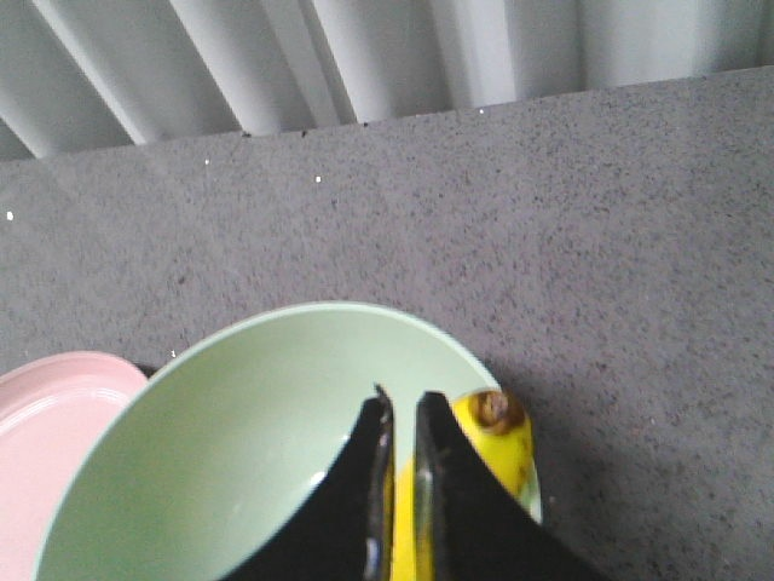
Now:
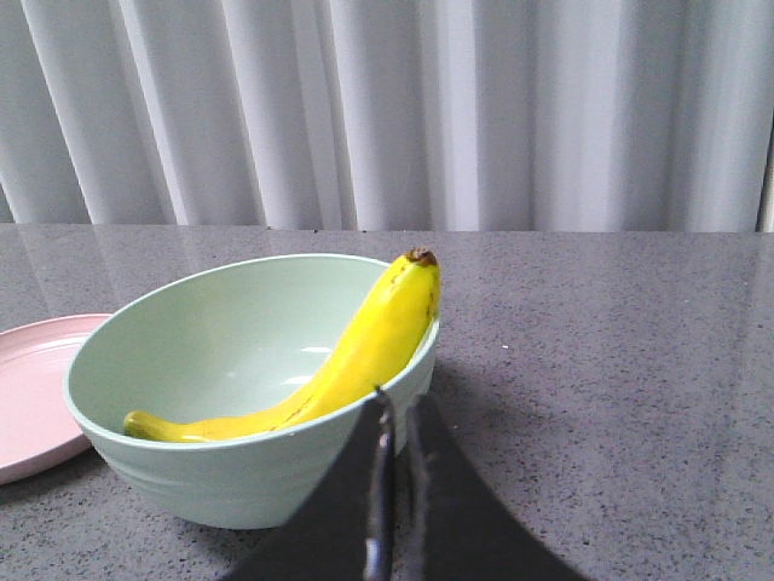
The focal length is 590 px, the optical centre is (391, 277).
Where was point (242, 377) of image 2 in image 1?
[262, 467]
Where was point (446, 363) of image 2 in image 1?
[519, 374]
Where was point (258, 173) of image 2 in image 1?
[211, 67]
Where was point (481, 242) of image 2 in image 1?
[524, 124]
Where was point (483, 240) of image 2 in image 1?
[525, 118]
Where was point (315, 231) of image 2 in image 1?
[303, 134]
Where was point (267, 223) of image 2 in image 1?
[242, 126]
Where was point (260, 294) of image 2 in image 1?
[256, 362]
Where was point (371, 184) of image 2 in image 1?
[362, 58]
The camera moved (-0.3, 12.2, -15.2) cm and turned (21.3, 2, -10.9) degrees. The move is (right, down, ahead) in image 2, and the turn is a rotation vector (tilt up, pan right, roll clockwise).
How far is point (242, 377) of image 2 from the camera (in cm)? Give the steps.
Match in image 1: (262, 467)
Lens distortion: small
With the camera's turn undone = (262, 467) rotated by (-21.3, -2, 10.9) degrees = (144, 719)
Parallax in y = 719 - 377 = 342 px
Pixels from centre = 719 - 277 = 442 px
Depth = (focal length * move down - pixels from centre * move ahead) / parallax = (590 * 12.2 - 442 * (-15.2)) / 342 = (7198 - (-6718.4)) / 342 = 13916.4 / 342 = 40.7 cm
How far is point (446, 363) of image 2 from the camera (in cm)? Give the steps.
Match in image 1: (519, 374)
Lens distortion: small
With the camera's turn undone = (519, 374) rotated by (-21.3, -2, 10.9) degrees = (469, 649)
Parallax in y = 649 - 363 = 286 px
Pixels from centre = 649 - 277 = 372 px
Depth = (focal length * move down - pixels from centre * move ahead) / parallax = (590 * 12.2 - 372 * (-15.2)) / 286 = (7198 - (-5654.4)) / 286 = 12852.4 / 286 = 44.9 cm
